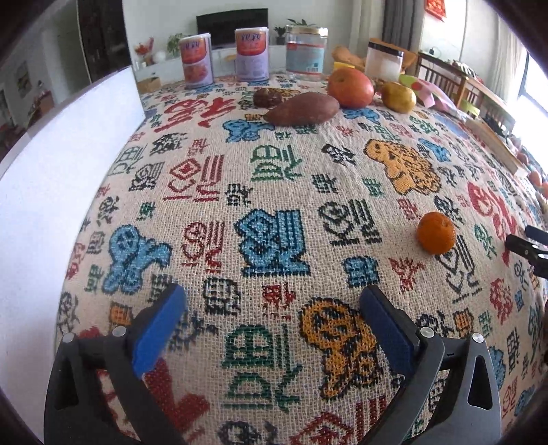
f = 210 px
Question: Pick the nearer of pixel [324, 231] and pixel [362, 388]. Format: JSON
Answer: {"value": "pixel [362, 388]"}

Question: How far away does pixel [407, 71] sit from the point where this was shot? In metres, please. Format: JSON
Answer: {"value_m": 1.482}

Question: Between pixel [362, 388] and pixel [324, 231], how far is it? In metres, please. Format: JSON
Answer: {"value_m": 0.101}

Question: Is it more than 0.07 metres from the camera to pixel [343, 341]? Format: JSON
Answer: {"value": true}

